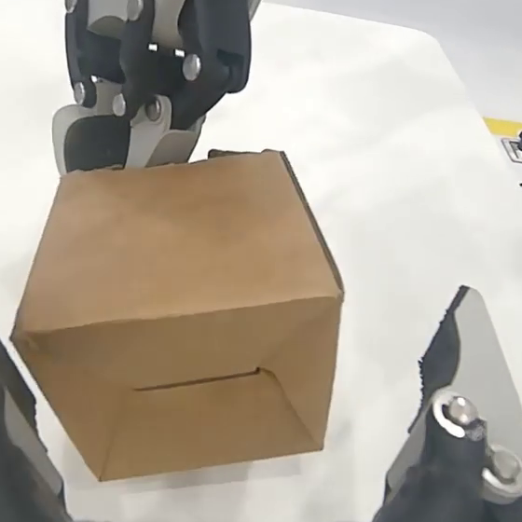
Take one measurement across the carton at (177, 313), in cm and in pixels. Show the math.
Actual size ≈ 10.8 cm
Opposite edges: (160, 166), (196, 469)
Size in the image = sqrt((196 - 160)^2 + (469 - 166)^2) = 305 px
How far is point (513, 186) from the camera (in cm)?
35.7
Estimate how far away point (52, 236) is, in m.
0.136
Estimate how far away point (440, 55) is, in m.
0.492
